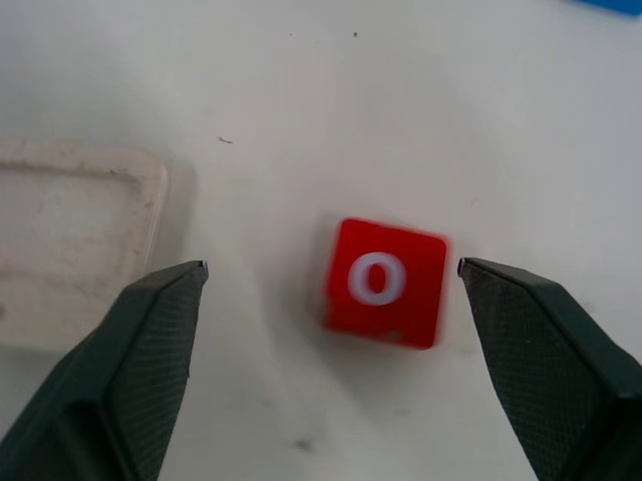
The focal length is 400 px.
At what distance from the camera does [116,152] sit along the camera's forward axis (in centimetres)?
13.2

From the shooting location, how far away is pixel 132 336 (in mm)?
63

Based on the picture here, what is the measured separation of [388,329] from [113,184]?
102 mm

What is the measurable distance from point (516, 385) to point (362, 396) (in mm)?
58

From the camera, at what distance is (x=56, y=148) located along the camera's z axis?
133 millimetres

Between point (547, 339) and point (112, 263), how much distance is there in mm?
122

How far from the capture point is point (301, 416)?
0.407ft

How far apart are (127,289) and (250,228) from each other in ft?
0.22

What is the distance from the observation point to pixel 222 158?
14.5 centimetres

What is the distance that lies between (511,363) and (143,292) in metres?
0.07

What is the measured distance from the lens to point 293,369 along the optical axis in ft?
0.42

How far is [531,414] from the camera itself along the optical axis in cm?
7.2

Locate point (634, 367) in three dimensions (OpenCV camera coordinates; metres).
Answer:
(0.048, 0.019, 0.058)

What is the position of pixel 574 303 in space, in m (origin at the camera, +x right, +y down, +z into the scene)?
(0.046, 0.011, 0.069)

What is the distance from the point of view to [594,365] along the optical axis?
0.06 metres

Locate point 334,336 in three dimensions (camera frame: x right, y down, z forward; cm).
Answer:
(0.6, 3.2, 13.1)

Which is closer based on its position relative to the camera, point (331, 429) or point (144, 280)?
point (144, 280)

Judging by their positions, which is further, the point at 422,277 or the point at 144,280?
the point at 422,277

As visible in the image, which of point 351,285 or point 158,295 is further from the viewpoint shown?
point 351,285

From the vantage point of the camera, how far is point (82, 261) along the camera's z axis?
0.13 metres
